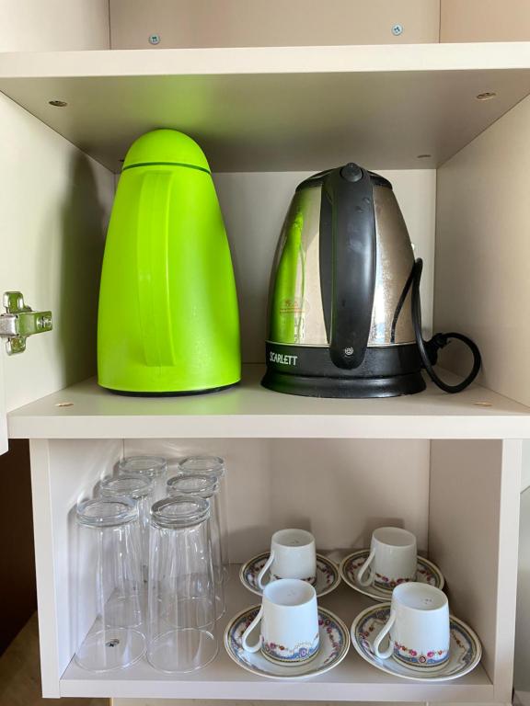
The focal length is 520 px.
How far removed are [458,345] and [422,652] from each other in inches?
14.1

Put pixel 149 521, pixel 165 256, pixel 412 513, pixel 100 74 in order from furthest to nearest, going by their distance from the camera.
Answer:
pixel 412 513, pixel 149 521, pixel 165 256, pixel 100 74

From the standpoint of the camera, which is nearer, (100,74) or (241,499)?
(100,74)

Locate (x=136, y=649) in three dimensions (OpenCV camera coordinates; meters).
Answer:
(-0.15, 0.34, 0.60)

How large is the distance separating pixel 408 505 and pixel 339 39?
0.67m

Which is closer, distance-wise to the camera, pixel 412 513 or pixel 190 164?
pixel 190 164

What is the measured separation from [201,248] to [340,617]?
0.48 metres

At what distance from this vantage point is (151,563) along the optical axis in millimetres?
643

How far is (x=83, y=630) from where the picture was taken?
1.99 feet

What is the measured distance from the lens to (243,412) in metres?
0.49

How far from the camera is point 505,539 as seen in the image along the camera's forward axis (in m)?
0.52

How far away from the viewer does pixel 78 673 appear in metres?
0.56

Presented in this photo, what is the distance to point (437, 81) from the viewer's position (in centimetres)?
47

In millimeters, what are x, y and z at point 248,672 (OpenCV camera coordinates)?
(-17, 344, 564)

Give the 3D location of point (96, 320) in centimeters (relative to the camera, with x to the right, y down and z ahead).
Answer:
(-22, -4, 69)

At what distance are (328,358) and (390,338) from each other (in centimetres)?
7

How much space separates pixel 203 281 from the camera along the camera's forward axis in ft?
1.85

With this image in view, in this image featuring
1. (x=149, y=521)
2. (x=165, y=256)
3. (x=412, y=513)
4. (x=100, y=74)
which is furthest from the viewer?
(x=412, y=513)

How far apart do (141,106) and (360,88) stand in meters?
0.21

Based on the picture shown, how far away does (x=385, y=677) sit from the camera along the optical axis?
0.55 meters

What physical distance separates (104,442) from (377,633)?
16.3 inches

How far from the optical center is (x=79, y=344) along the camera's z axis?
647mm

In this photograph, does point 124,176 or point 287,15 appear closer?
point 124,176
